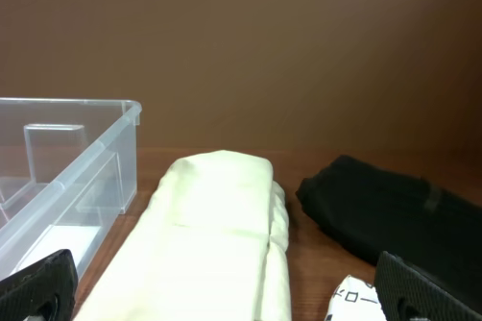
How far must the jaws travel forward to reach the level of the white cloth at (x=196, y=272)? That'd be 5.6 in.
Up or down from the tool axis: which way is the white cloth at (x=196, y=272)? It's down in the gripper's frame.
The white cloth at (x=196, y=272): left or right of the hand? Left, that's it.
